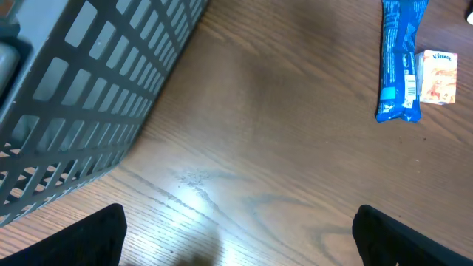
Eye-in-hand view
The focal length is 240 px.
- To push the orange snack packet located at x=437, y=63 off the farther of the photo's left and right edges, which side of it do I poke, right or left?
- Right.
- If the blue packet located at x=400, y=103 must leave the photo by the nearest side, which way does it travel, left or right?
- Right.
